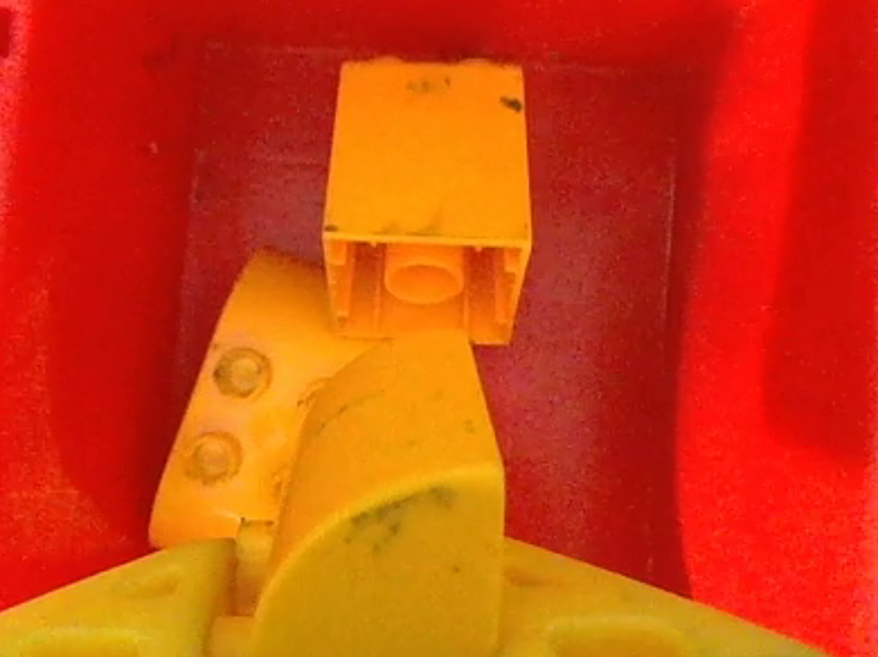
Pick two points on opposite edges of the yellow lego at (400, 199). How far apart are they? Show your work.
Actual size: about 3.2 cm
Endpoints: (328, 198), (530, 203)
Size in the image = sqrt((530 - 328)^2 + (203 - 198)^2) = 202 px
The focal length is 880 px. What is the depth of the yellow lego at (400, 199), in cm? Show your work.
Depth = focal length * actual size / size in the image = 880 * 3.2 / 202 = 13.9 cm
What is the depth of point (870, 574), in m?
0.096
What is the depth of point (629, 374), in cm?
16.7
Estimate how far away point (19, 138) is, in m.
0.109
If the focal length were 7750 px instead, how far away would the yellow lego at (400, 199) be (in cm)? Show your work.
Depth = focal length * actual size / size in the image = 7750 * 3.2 / 202 = 122.8 cm
